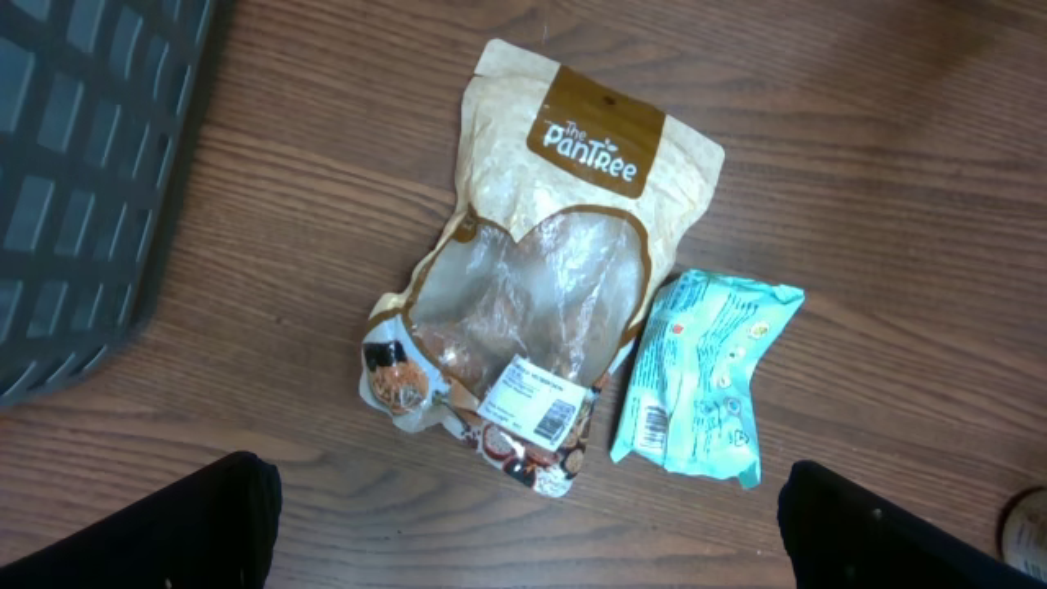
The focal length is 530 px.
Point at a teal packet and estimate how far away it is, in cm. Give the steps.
Position in the image: (722, 316)
Edge pixels: (683, 473), (731, 278)
Size in the image = √((731 - 683)² + (473 - 278)²) = 201 px
Physical size ≈ 11.2 cm
Depth = focal length · physical size / size in the image = 530 · 11.2 / 201 = 29.5 cm
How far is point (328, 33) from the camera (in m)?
0.304
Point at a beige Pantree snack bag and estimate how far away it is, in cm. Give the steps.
Position in the image: (496, 344)
Edge pixels: (452, 432), (612, 91)
Size in the image = √((612 - 452)² + (432 - 91)²) = 377 px
Physical size ≈ 21.1 cm
Depth = focal length · physical size / size in the image = 530 · 21.1 / 377 = 29.7 cm
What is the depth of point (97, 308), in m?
0.226
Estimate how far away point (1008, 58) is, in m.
0.341
